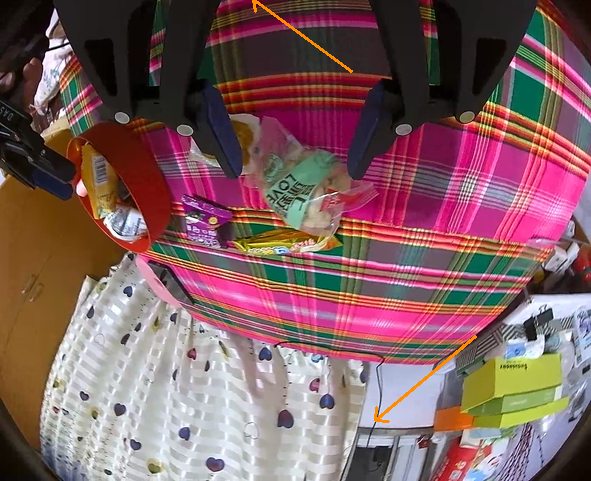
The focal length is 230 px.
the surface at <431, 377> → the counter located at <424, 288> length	60.0 cm
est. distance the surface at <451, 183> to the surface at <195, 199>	26.5 cm
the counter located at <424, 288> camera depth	26.1 cm
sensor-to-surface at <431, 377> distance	56.3 cm
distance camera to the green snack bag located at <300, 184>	15.8 cm
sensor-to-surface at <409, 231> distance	21.0 cm
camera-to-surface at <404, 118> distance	6.7 cm
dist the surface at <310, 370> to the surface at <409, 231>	58.9 cm
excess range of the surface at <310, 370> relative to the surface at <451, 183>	44.9 cm
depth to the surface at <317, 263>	28.5 cm
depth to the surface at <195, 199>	24.4 cm
